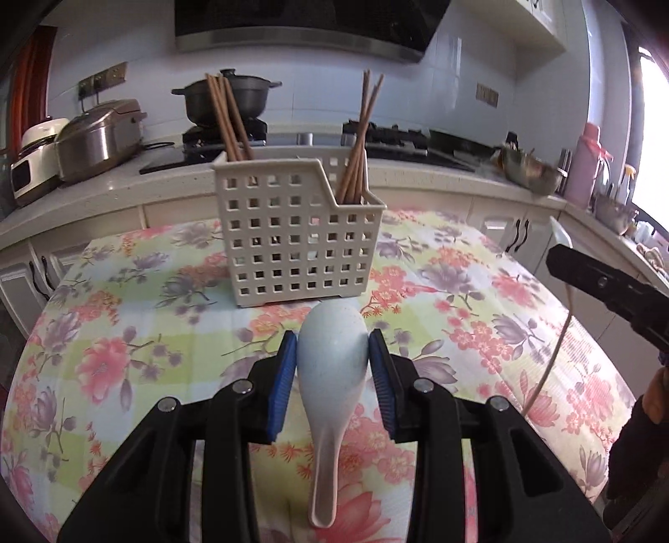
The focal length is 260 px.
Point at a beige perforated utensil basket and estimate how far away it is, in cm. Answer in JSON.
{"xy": [293, 244], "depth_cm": 22.4}
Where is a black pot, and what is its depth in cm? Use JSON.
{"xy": [249, 89], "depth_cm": 46.9}
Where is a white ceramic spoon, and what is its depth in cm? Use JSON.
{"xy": [333, 340], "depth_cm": 11.4}
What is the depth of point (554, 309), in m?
0.290
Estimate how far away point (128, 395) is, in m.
0.150
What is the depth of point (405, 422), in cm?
6.7
